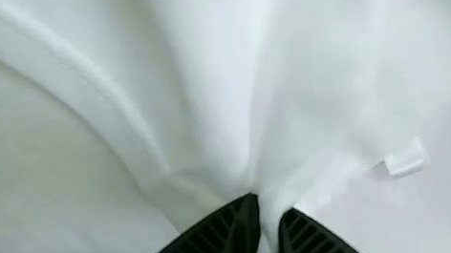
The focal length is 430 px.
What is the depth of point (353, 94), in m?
0.147
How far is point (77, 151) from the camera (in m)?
0.142
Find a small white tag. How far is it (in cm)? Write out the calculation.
Location: (412, 159)
Edges: (387, 168), (424, 150)
Size in the image = sqrt((424 - 387)**2 + (168 - 150)**2) = 41 px
Actual size ~ 1.4 cm
Depth = focal length * actual size / size in the image = 430 * 1.4 / 41 = 14.7 cm
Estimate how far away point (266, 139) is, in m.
0.149
